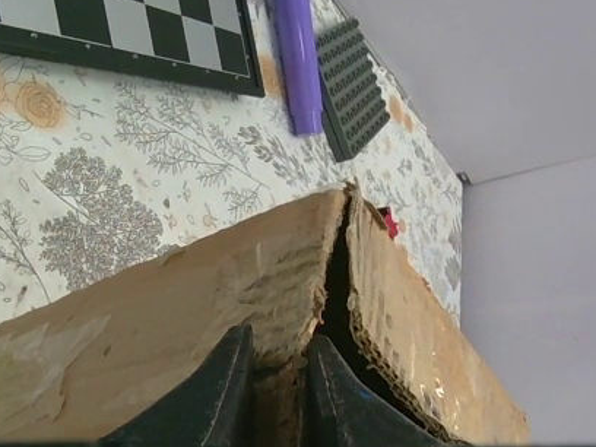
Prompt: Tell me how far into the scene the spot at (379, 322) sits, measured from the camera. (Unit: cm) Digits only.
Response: 16.1

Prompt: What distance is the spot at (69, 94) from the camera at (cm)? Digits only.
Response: 35.7

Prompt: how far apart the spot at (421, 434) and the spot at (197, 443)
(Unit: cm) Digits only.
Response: 3.2

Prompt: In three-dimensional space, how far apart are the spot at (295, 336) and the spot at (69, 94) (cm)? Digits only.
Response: 28.5

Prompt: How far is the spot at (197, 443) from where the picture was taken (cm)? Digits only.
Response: 7.6

